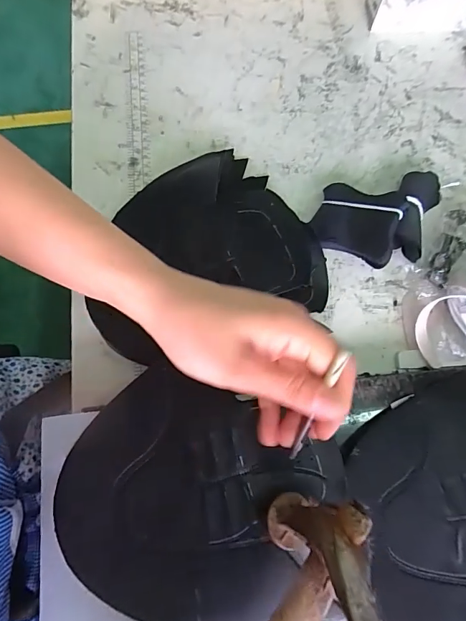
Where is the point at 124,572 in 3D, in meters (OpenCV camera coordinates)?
(-0.069, 0.166, 0.253)

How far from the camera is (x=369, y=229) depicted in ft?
1.14

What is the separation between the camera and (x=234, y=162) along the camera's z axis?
1.288 ft

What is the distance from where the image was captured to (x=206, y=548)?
10.21 inches

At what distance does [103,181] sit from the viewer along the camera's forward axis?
387 millimetres

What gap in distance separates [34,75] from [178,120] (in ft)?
4.43

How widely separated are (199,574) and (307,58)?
1.602 feet

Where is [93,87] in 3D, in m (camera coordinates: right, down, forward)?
(-0.144, -0.231, 0.414)

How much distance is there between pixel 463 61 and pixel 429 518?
459 mm

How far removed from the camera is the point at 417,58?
442 millimetres

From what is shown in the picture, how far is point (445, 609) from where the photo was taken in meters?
0.27

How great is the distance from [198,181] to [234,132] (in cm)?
8.2

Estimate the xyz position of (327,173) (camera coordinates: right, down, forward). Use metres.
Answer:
(0.094, -0.136, 0.398)

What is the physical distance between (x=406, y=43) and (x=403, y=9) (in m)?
0.03

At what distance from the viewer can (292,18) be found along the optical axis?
44.9 centimetres

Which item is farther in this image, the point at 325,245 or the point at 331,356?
the point at 325,245

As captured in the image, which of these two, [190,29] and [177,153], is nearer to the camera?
[177,153]

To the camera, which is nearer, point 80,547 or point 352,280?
point 80,547

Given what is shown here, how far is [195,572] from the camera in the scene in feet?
0.84

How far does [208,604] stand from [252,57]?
493 mm

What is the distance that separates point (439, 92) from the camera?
0.43 metres

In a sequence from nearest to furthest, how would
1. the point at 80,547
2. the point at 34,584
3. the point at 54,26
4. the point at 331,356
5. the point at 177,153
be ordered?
the point at 331,356, the point at 80,547, the point at 34,584, the point at 177,153, the point at 54,26

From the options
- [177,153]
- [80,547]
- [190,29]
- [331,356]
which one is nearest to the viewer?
[331,356]
